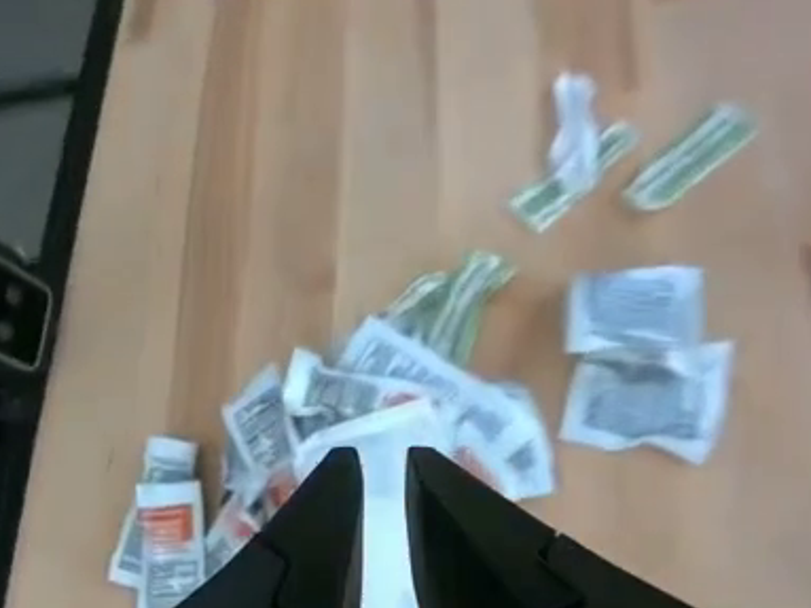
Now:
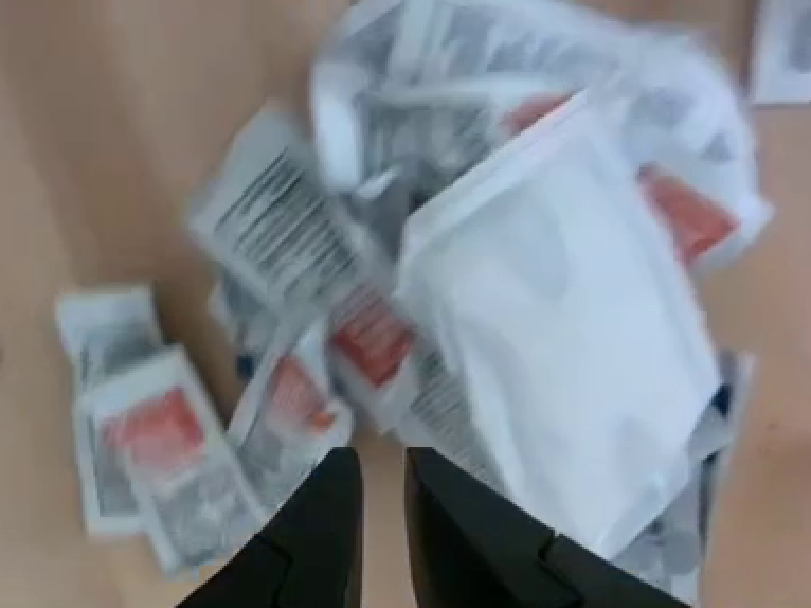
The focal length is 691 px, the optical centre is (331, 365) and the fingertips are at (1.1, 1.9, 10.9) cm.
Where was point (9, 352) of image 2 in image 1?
[115, 461]
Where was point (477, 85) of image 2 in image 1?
[374, 379]
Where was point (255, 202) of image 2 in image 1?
[254, 407]
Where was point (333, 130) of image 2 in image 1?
[295, 381]
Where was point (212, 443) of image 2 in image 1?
[195, 543]
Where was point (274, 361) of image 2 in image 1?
[237, 495]
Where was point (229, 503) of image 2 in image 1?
[189, 582]
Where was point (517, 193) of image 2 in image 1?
[380, 435]
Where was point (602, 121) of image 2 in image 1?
[438, 414]
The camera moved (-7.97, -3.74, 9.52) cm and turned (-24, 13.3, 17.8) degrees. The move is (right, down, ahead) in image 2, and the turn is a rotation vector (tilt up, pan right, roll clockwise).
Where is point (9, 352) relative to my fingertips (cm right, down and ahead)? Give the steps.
Match in image 1: (115, 461)
Lens distortion: small
Corrected for the turn = (115, 461) rotated by (24, -13.3, -17.8) degrees = (-83, 262)
Shift in x = -83 - 9 = -92 px
Pixels from centre = -83 - 331 = -414 px
Depth = (focal length * move right - pixels from centre * move ahead) / shift = (691 * (-7.97) - (-414) * 9.52) / (-92) = (-5507.27 - (-3941.28)) / (-92) = -1565.99 / (-92) = 17.0 cm
Right of the camera = (x - centre x) * depth / focal length = (9 - 331) * 17.0 / 691 = -7.9 cm
Down from the camera = (y - centre y) * depth / focal length = (352 - 365) * 17.0 / 691 = -0.3 cm
Offset = (right, down, depth) - fingertips = (-7.9, -0.3, 17.0) - (1.1, 1.9, 10.9) = (-9.0, -2.2, 6.1) cm
Between the fingers? no
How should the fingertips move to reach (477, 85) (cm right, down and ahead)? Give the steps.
Match in image 1: (374, 379)
Lens distortion: small
Corrected for the turn = (374, 379) rotated by (24, -13.3, -17.8) degrees = (163, 87)
Shift in x = 163 - 477 = -314 px
Pixels from centre = 163 - 331 = -168 px
Depth = (focal length * move right - pixels from centre * move ahead) / shift = (691 * (-7.97) - (-168) * 9.52) / (-314) = (-5507.27 - (-1599.36)) / (-314) = -3907.91 / (-314) = 12.4 cm
Right of the camera = (x - centre x) * depth / focal length = (477 - 331) * 12.4 / 691 = 2.6 cm
Down from the camera = (y - centre y) * depth / focal length = (85 - 365) * 12.4 / 691 = -5.0 cm
Offset = (right, down, depth) - fingertips = (2.6, -5.0, 12.4) - (1.1, 1.9, 10.9) = (1.5, -6.9, 1.5) cm
Between the fingers? no
